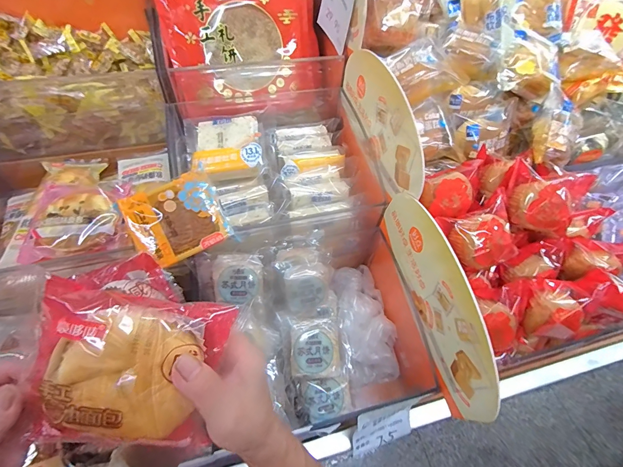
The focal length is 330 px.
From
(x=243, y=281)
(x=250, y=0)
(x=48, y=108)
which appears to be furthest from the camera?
(x=250, y=0)

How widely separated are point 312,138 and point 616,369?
1.611 metres

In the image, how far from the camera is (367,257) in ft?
2.007

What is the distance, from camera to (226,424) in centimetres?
23.5

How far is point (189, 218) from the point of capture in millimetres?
424

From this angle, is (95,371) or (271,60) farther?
(271,60)

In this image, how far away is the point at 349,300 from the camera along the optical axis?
0.542 meters

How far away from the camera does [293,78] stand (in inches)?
24.60

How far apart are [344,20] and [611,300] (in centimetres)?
55.9

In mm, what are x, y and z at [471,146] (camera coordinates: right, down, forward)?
(245, -134, 508)

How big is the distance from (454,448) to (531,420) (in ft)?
1.075

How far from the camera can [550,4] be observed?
0.592 meters

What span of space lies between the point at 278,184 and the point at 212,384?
359mm

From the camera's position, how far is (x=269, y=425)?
0.865 ft

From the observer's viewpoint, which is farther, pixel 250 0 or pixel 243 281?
pixel 250 0

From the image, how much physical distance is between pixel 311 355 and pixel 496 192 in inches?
13.32

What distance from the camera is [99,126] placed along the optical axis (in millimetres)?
548

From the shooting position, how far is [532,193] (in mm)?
451

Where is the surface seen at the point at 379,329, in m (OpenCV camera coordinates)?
(0.108, 0.152, 0.524)

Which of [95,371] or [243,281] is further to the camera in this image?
[243,281]

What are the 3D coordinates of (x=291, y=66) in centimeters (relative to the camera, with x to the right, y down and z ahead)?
(-3.7, -30.8, 61.2)

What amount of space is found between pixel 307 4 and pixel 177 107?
299mm

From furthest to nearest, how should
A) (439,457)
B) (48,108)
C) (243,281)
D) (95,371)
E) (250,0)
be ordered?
(439,457)
(250,0)
(48,108)
(243,281)
(95,371)
